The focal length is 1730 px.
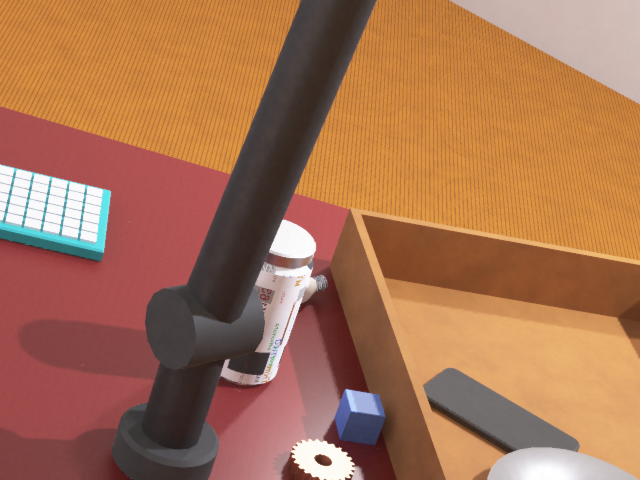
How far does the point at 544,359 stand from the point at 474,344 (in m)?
0.079

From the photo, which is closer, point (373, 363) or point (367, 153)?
point (373, 363)

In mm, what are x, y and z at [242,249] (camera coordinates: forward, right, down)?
(1352, -61, 7)

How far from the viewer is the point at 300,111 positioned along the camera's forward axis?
4.212 ft

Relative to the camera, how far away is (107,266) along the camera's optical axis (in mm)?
1742

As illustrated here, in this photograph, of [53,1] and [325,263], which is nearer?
[325,263]

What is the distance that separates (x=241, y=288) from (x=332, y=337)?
388 millimetres

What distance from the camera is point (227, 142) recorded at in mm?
4090

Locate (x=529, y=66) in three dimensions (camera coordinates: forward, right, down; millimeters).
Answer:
(5123, 620, -514)

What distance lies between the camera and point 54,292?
167.2 centimetres

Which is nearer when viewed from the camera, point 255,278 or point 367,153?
point 255,278

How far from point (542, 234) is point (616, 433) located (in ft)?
8.001

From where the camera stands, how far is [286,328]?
63.35 inches

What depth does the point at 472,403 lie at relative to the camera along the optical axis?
1.702m

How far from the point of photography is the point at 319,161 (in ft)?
13.614

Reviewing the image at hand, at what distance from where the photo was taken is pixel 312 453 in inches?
60.83

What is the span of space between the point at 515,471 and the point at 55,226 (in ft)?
1.710
